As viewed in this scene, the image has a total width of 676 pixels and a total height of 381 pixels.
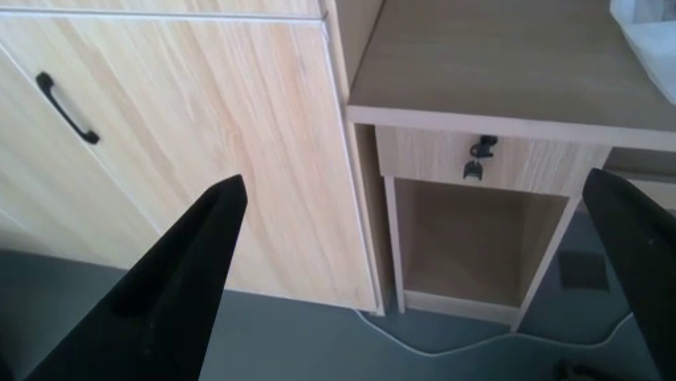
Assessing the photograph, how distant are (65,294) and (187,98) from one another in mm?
774

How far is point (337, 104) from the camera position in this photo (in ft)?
1.54

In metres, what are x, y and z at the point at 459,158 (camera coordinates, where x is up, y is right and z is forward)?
(0.036, 0.138, 0.495)

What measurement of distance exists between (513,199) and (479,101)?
0.57m

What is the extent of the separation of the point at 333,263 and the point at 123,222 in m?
0.38

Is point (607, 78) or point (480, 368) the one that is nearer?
point (607, 78)

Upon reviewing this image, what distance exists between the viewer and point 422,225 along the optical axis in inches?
36.73

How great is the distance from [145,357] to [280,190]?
1.773 feet

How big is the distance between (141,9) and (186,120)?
0.14 m

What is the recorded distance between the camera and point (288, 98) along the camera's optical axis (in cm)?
48.0

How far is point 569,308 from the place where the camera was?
0.88 m

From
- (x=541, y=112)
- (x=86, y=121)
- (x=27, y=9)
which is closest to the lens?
(x=541, y=112)

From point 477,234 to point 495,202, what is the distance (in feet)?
0.31

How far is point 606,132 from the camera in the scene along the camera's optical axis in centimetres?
40.8

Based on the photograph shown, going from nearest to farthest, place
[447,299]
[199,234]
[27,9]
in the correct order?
[199,234] → [27,9] → [447,299]

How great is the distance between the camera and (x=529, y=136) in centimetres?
43.3

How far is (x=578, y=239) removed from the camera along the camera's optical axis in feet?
3.08

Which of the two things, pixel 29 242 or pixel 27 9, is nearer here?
pixel 27 9

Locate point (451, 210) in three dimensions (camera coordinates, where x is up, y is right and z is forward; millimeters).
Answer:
(-45, 248, 948)

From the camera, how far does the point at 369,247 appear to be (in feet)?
2.26

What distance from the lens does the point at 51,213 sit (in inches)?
33.65

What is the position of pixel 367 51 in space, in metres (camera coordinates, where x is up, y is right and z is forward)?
(0.163, 0.035, 0.521)

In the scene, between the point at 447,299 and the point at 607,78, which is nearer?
the point at 607,78
